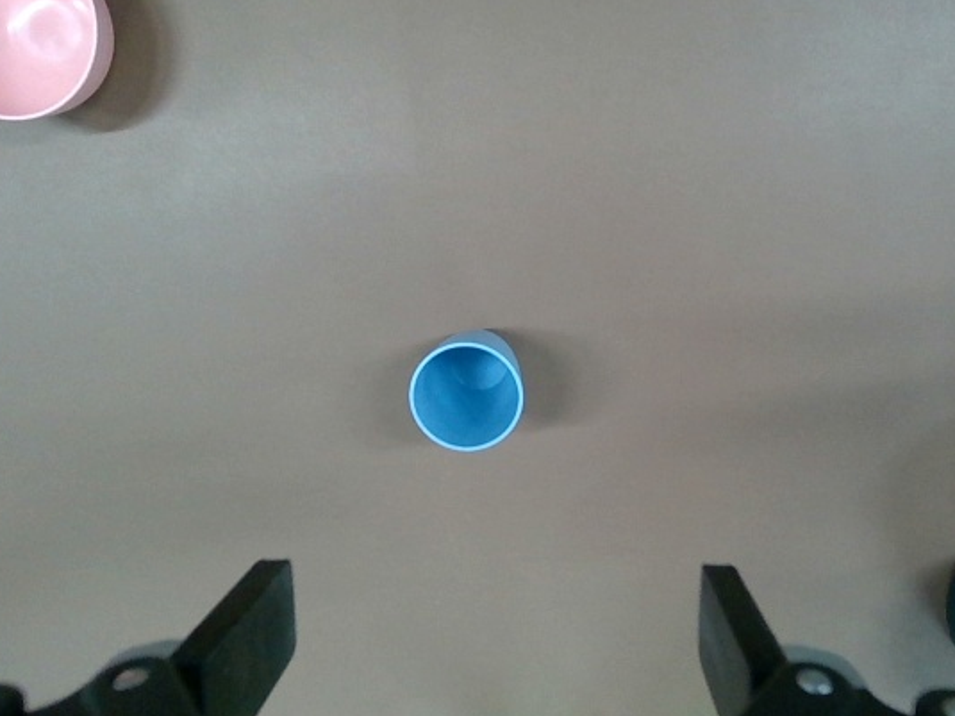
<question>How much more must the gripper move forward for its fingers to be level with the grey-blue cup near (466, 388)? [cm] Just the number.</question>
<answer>40.9</answer>
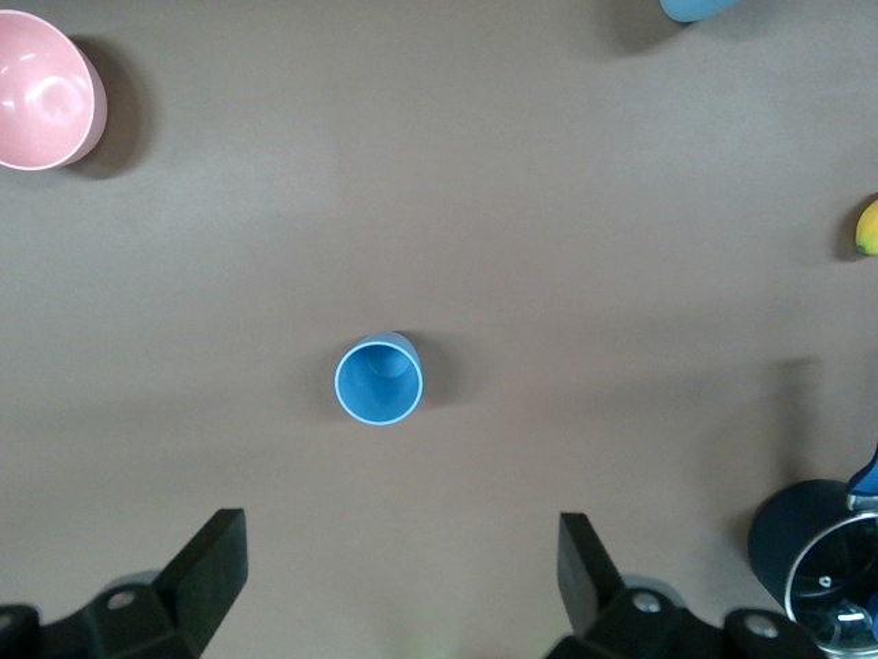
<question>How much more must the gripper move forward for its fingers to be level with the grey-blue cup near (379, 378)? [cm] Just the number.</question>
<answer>40.6</answer>
